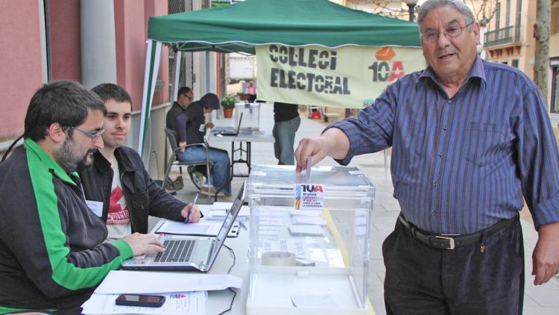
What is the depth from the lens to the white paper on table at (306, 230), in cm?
264.5
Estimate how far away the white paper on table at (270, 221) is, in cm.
215.0
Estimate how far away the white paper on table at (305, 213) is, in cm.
289.1
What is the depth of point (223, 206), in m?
3.297
